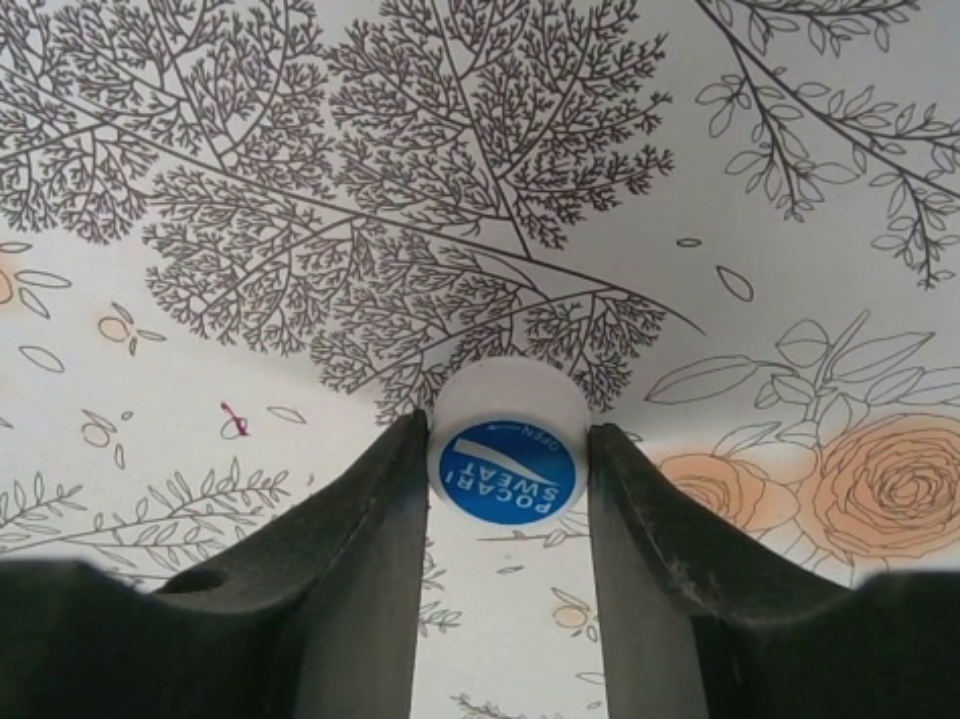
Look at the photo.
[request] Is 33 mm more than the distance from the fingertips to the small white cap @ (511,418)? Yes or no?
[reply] Yes.
